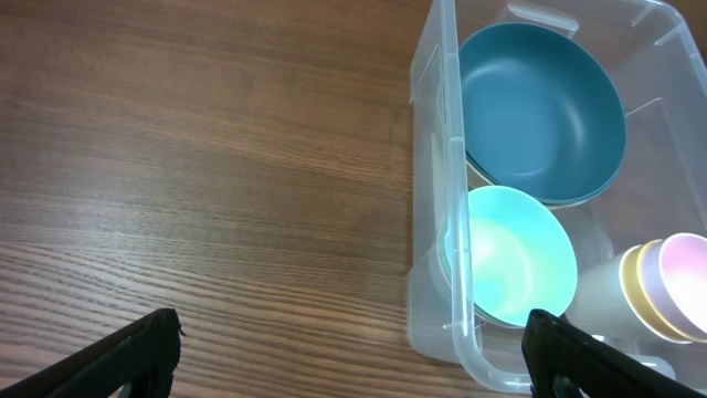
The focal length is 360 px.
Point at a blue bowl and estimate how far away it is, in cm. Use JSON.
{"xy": [541, 103], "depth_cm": 41.5}
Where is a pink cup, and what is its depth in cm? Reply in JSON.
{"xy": [674, 265], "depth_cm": 25.6}
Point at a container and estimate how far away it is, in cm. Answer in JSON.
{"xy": [632, 32], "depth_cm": 38.6}
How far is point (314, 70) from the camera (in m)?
0.421
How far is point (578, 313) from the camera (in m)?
0.328
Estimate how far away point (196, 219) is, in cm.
32.3
